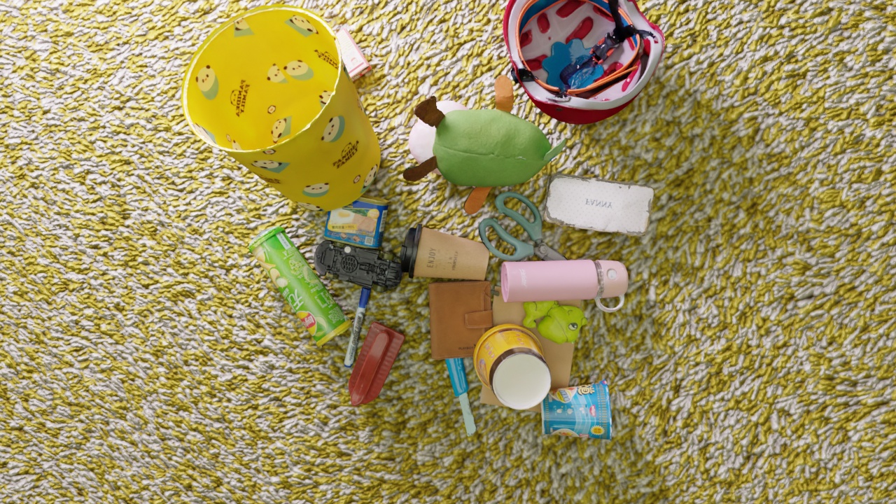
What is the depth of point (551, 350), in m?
1.096
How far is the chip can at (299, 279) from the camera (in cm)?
110.8
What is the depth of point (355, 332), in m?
1.121
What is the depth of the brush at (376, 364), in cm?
110.5
